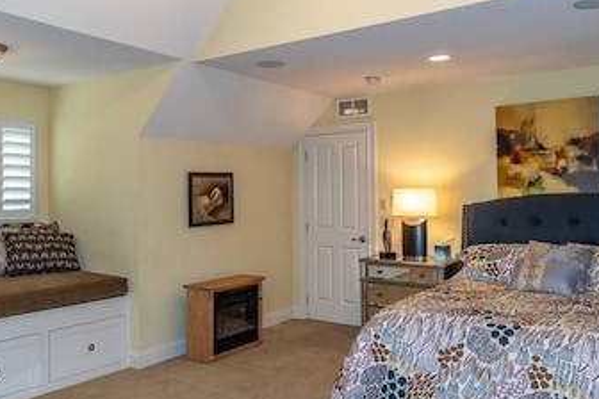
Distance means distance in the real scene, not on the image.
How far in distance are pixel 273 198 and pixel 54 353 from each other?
8.81ft

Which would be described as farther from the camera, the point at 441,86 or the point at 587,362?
the point at 441,86

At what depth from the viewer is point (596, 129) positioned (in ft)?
14.6

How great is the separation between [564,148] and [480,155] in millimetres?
677

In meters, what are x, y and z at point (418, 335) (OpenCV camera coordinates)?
(0.61, 0.70, 2.96)

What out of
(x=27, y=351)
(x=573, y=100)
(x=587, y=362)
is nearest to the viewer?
(x=587, y=362)

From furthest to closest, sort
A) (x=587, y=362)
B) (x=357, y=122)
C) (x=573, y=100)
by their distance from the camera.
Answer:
1. (x=357, y=122)
2. (x=573, y=100)
3. (x=587, y=362)

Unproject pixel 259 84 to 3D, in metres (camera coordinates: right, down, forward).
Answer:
(-0.36, -1.01, 4.92)

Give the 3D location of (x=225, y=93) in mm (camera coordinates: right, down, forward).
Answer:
(-628, -894, 4737)

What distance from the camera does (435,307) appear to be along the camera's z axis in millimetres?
3119

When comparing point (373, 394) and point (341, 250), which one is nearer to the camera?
point (373, 394)

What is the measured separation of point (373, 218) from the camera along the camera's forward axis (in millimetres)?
5640

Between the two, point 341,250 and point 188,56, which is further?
point 341,250

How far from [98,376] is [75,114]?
7.47ft

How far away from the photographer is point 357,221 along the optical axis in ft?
18.9

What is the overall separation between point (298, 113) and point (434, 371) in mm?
3322

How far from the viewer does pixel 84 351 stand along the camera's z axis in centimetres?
418

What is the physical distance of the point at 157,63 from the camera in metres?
4.24

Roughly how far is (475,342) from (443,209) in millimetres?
2529

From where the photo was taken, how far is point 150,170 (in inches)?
181

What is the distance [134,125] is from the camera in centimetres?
452

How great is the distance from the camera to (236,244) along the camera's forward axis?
5433 millimetres

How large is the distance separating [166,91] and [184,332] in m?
2.04
